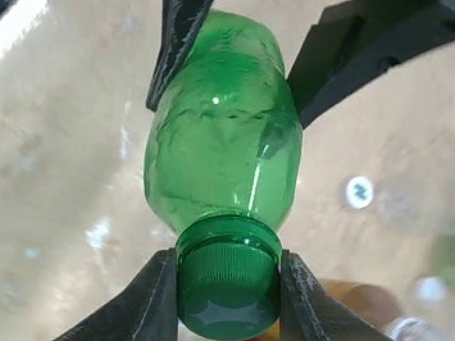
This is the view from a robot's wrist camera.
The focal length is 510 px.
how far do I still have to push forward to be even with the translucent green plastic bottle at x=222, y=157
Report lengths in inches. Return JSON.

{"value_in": 1.3}

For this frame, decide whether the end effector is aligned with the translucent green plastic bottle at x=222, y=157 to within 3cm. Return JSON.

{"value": true}

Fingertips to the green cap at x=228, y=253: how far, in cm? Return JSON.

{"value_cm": 1.7}

